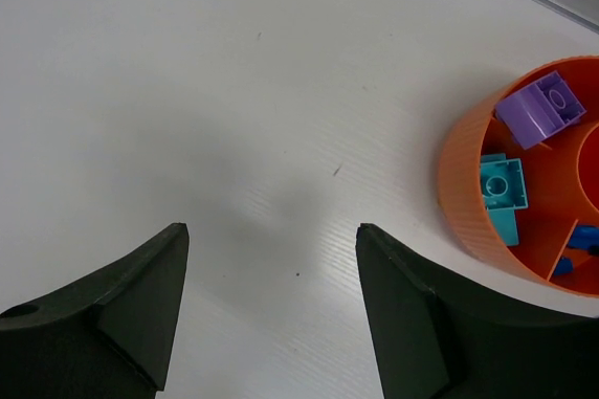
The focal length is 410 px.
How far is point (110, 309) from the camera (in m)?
0.079
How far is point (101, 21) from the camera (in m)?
0.358
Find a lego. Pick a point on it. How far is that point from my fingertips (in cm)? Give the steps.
Where the fingertips would meet: pixel (271, 233), depth ≈ 14.9 cm
Lego: pixel (545, 106), depth ≈ 23.5 cm
Ahead = object depth − fingertip depth = 23.5 − 14.9 = 8.6 cm
Right of the fingertips ≈ 15.6 cm
Down from the fingertips ≈ -6.0 cm
Distance = √(ahead² + right² + down²) = √(8.6² + 15.6² + (-6.0)²) = 18.8 cm
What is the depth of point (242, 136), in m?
0.347
